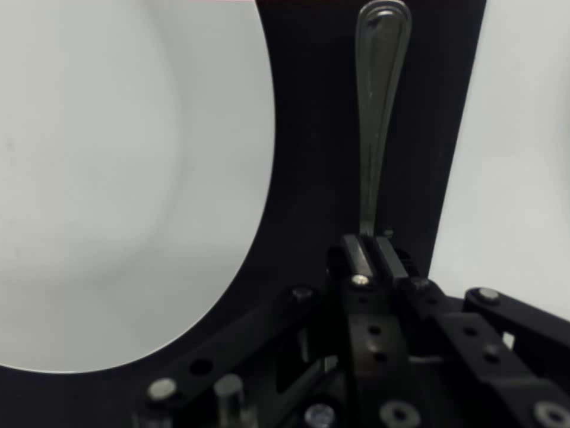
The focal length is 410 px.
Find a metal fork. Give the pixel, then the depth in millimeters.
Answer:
(379, 70), 148 millimeters

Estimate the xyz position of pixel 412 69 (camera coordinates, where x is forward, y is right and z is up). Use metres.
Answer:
(0.153, 0.048, 0.055)

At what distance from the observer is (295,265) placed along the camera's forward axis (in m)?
0.19

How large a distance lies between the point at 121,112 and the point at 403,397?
152 millimetres

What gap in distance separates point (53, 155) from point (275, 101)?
103mm

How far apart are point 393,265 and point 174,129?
0.335ft

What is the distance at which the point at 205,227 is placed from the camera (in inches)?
6.80

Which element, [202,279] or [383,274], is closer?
[383,274]

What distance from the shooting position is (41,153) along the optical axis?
7.17 inches

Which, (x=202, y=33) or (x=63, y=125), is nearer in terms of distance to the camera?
(x=202, y=33)

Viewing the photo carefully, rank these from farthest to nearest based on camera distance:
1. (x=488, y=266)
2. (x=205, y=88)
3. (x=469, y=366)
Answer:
(x=488, y=266), (x=205, y=88), (x=469, y=366)

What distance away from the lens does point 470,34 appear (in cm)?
14.7

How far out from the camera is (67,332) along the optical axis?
0.20 m

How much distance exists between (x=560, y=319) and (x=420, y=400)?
0.06 metres

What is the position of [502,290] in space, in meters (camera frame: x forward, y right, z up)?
(0.177, 0.095, -0.033)

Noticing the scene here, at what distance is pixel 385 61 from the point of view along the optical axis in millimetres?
146

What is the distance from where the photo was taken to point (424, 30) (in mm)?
149

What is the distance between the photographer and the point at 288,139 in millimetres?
169
